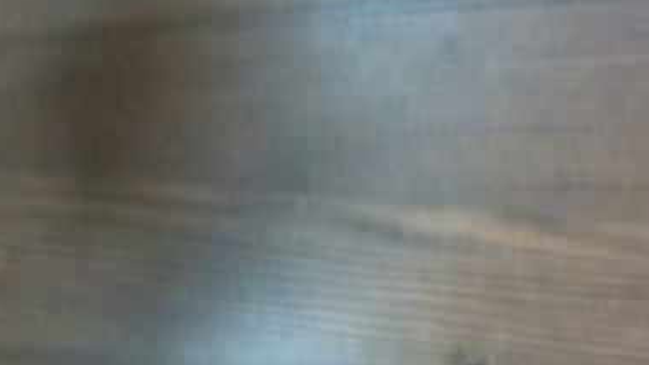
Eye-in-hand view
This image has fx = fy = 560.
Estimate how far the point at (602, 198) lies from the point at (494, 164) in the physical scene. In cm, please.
Measured point to point, the point at (494, 164) and the point at (602, 198) are 4.3 cm apart.
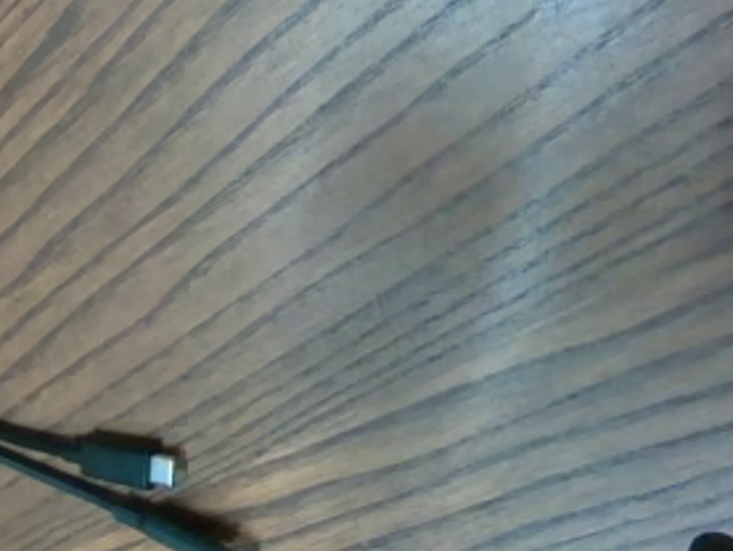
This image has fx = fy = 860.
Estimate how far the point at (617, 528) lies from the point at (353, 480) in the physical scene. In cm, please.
Measured point to point, the point at (353, 480) and the point at (617, 528) are 6.1 cm apart.
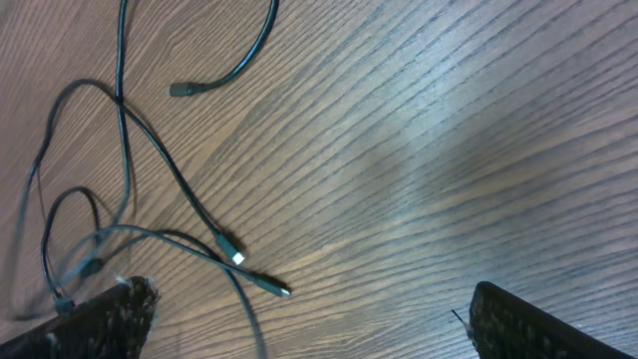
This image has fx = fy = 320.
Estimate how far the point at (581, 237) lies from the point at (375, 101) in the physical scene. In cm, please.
Measured point to point, the point at (375, 101) and the point at (581, 237) are 14.3 cm apart.
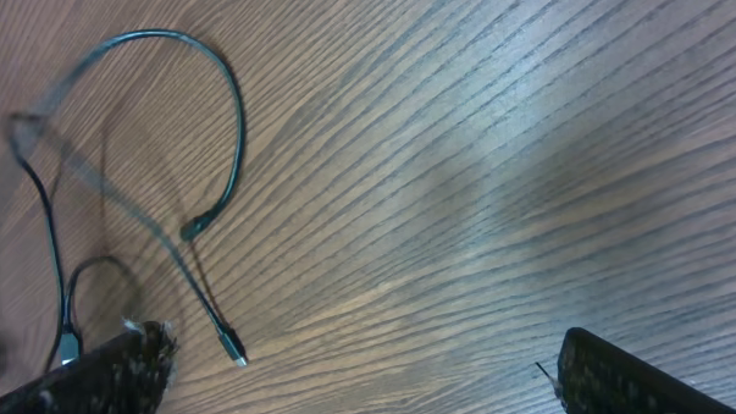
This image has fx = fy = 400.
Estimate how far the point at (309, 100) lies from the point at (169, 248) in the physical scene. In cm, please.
Measured point to point, the point at (169, 248) and the point at (309, 100) are 17.4 cm apart.
